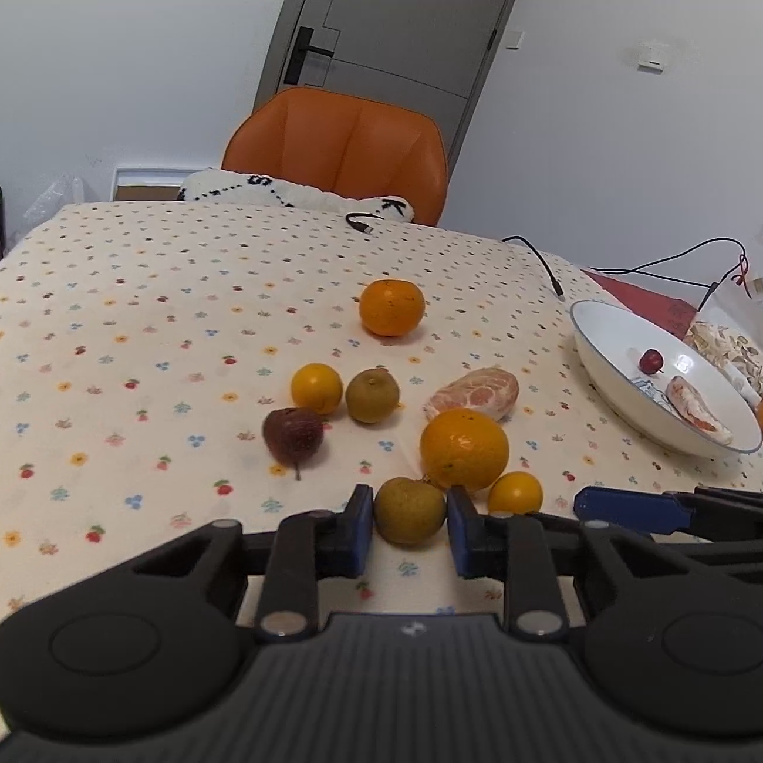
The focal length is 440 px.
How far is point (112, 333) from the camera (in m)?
0.206
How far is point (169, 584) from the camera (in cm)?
6.3
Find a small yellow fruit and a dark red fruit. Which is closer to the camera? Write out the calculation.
Small yellow fruit: pixel (314, 385), depth ≈ 19.9 cm
Dark red fruit: pixel (650, 364), depth ≈ 36.7 cm
Comparison: 19.9 < 36.7
Closer to the camera: small yellow fruit
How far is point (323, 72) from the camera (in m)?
1.269
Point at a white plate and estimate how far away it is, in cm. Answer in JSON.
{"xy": [611, 337], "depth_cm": 38.6}
